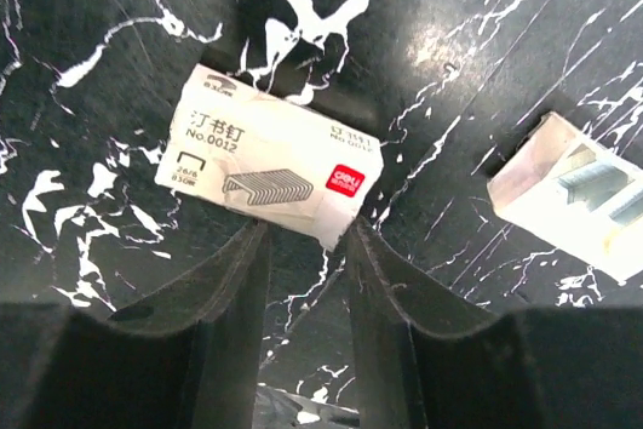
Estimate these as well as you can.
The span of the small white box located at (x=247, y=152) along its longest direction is 2.2 inches.
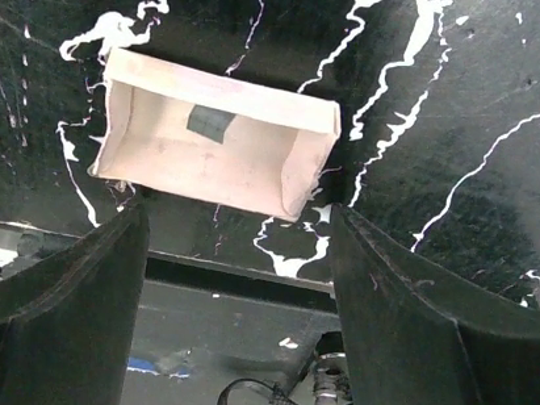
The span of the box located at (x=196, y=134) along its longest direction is 2.1 inches.
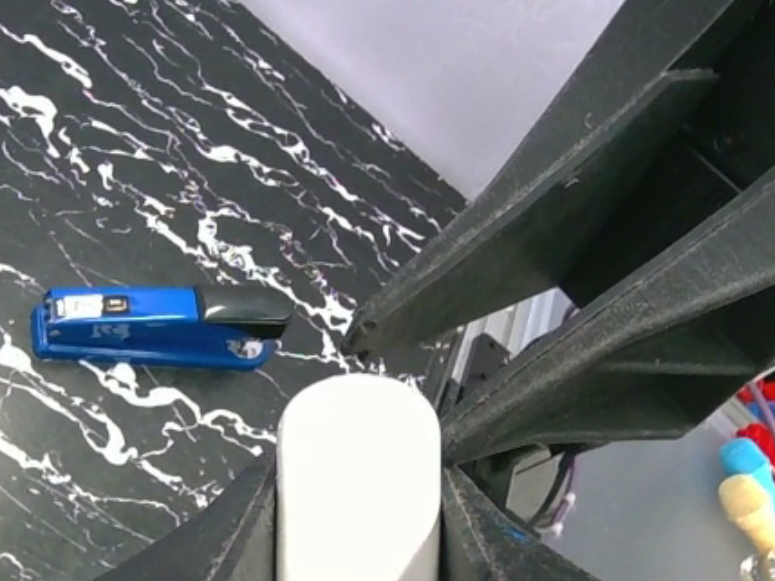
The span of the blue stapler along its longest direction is 5.8 inches.
